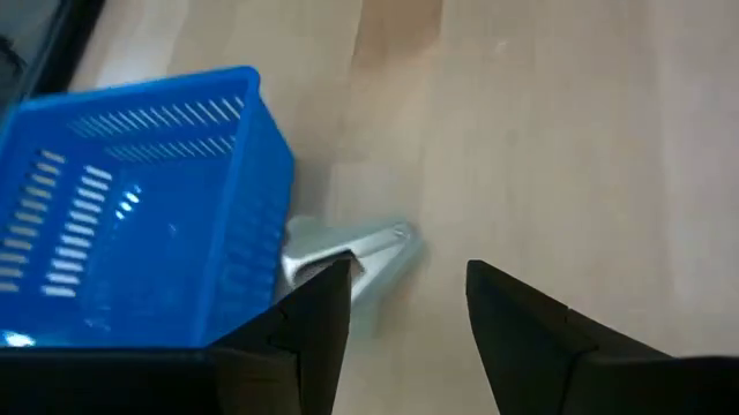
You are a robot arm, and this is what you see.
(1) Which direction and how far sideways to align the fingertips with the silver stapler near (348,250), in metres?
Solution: left 0.020 metres
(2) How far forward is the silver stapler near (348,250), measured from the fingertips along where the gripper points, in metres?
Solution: approximately 0.043 metres
